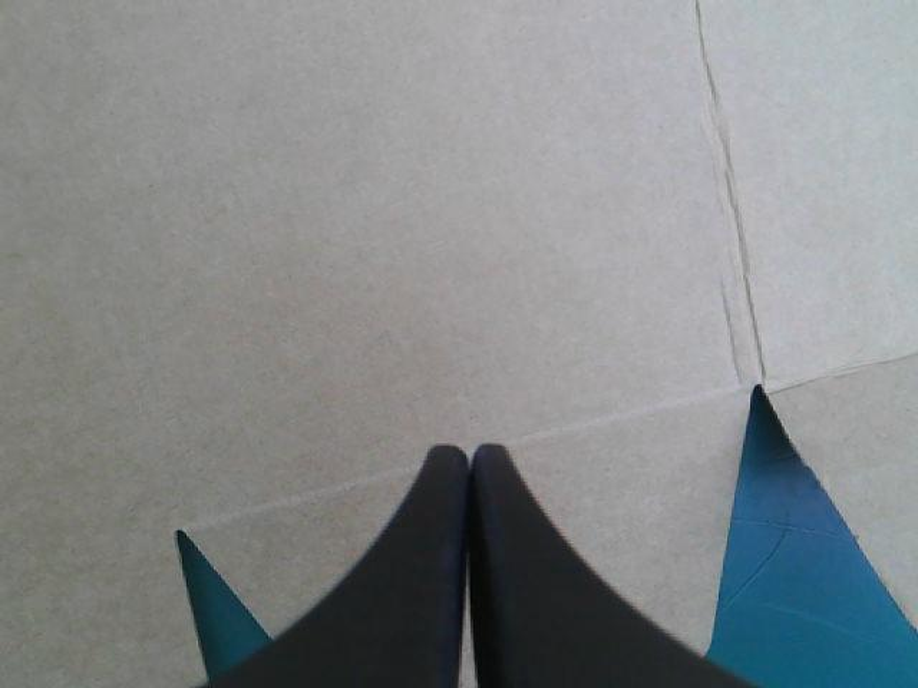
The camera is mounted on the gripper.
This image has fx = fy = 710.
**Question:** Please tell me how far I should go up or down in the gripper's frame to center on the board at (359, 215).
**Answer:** up: 26 mm

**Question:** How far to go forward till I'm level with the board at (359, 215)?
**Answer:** approximately 100 mm

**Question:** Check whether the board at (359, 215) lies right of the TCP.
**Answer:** no

